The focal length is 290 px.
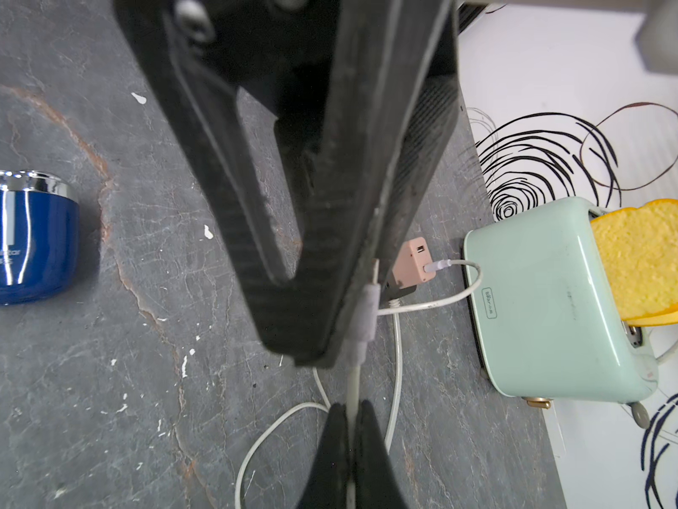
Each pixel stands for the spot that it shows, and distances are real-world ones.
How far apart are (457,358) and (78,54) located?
1.561ft

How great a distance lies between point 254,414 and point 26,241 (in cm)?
17.4

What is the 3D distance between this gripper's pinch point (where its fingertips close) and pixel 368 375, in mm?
211

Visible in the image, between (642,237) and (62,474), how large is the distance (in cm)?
49.8

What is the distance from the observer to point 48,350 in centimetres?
17.5

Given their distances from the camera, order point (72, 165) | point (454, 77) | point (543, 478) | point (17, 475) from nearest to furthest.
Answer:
point (454, 77) → point (17, 475) → point (72, 165) → point (543, 478)

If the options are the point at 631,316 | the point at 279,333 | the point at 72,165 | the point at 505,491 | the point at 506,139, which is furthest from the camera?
the point at 506,139

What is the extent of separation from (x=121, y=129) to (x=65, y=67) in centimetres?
5.2

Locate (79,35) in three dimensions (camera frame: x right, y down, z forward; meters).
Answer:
(-0.202, -0.159, 0.228)

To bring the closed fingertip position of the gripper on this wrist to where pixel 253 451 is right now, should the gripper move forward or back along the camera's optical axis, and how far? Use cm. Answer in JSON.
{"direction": "forward", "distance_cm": 12.2}

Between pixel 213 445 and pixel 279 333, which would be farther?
pixel 213 445

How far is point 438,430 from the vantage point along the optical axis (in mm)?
327

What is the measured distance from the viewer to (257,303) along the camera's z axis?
2.50 inches

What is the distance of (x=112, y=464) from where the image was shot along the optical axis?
177mm

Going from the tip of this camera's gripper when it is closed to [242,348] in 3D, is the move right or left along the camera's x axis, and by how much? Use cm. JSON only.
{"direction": "left", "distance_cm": 8.2}

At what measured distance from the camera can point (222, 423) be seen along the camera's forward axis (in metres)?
0.213

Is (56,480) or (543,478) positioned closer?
(56,480)

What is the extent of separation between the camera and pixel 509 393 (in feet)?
1.220

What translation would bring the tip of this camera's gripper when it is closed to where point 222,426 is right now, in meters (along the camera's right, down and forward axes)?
(-0.090, 0.067, 0.117)

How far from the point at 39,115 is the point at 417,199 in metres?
0.267

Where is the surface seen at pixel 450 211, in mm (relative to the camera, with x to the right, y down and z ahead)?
(186, -67, 464)

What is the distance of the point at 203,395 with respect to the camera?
8.32 inches

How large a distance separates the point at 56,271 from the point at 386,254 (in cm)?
19.7

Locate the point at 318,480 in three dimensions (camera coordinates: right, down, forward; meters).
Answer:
(-0.004, 0.047, 0.064)

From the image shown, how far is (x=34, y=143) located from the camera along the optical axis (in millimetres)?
197

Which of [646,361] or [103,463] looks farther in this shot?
[646,361]

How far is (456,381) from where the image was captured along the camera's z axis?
36.4 cm
